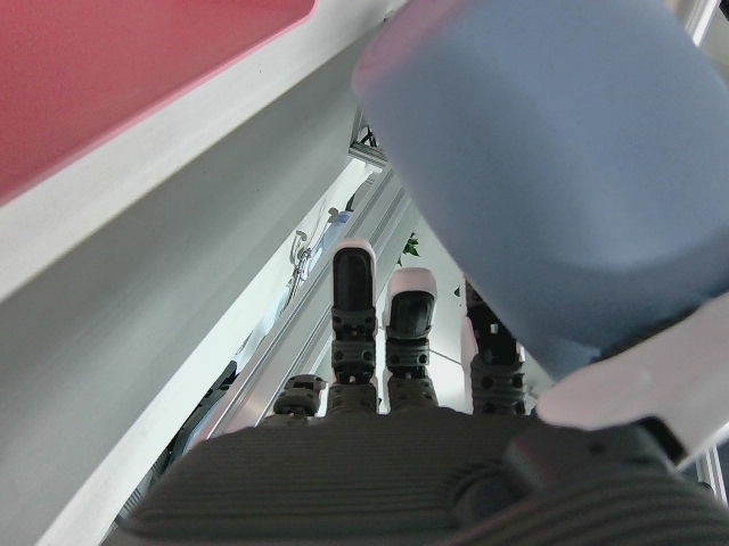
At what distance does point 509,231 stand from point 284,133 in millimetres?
584

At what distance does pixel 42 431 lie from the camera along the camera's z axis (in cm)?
42.2

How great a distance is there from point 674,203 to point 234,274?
2.071 ft

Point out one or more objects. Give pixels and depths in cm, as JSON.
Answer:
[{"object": "cup", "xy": [547, 172], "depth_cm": 9.7}]

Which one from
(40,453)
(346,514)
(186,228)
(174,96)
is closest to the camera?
(346,514)

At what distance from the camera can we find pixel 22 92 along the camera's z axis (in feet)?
0.670

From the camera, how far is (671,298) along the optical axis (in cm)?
9.8

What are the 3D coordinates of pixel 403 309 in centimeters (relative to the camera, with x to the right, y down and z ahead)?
(1.5, 1.3, 20.6)

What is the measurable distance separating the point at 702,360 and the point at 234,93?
0.480 meters

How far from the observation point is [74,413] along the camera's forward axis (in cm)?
45.6

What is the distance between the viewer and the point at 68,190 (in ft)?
1.097

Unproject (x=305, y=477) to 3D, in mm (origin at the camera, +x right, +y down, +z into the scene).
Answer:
(-9, 31, 81)

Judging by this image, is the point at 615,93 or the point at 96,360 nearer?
the point at 615,93

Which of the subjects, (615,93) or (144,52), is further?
(144,52)

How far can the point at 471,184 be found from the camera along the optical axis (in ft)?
0.343

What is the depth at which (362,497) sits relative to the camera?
0.077m

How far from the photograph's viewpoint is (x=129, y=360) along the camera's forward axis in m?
0.509

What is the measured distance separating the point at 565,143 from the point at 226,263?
0.584 meters
